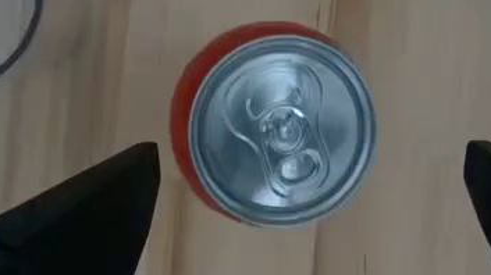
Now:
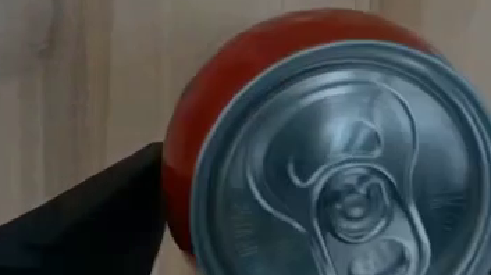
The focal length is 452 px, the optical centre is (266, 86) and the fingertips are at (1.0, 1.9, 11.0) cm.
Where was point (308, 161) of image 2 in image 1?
[258, 105]
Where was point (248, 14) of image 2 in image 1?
[229, 25]
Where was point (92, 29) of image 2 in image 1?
[112, 35]
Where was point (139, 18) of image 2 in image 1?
[150, 29]
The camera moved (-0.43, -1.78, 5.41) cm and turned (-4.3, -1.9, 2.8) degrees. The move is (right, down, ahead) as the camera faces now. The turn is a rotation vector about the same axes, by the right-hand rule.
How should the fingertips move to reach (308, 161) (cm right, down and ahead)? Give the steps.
Same point in image 1: (258, 105)
Lens distortion: small
With the camera's turn undone = (258, 105) rotated by (4.3, 1.9, -2.8) degrees = (273, 71)
Disparity in y = 71 − 161 = -90 px
Pixels from centre = 71 − 86 = -15 px
Depth = (focal length × move down − pixels from centre × move ahead) / disparity = (452 × (-1.78) − (-15) × 5.41) / (-90) = (-804.56 − (-81.15)) / (-90) = -723.41 / (-90) = 8.0 cm
Right of the camera = (x − centre x) × depth / focal length = (308 − 266) × 8.0 / 452 = 0.7 cm
Down from the camera = (y − centre y) × depth / focal length = (161 − 86) × 8.0 / 452 = 1.3 cm
From the fingertips = (right, down, depth) − fingertips = (0.7, 1.3, 8.0) − (1.0, 1.9, 11.0) = (-0.3, -0.6, -3.0) cm
Is that point where the fingertips would close? maybe
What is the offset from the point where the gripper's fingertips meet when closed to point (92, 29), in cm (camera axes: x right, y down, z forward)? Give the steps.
Same point in image 1: (112, 35)
Lens distortion: small
With the camera's turn undone = (112, 35) rotated by (4.3, 1.9, -2.8) degrees = (124, 8)
Disparity in x = 124 − 92 = 32 px
Pixels from centre = 124 − 266 = -142 px
Depth = (focal length × move right − pixels from centre × move ahead) / disparity = (452 × (-0.43) − (-142) × 5.41) / 32 = (-194.36 − (-768.22)) / 32 = 573.86 / 32 = 17.9 cm
Right of the camera = (x − centre x) × depth / focal length = (92 − 266) × 17.9 / 452 = -6.9 cm
Down from the camera = (y − centre y) × depth / focal length = (29 − 86) × 17.9 / 452 = -2.3 cm
From the fingertips = (right, down, depth) − fingertips = (-6.9, -2.3, 17.9) − (1.0, 1.9, 11.0) = (-7.9, -4.2, 6.9) cm
Is that point where the fingertips would close? no
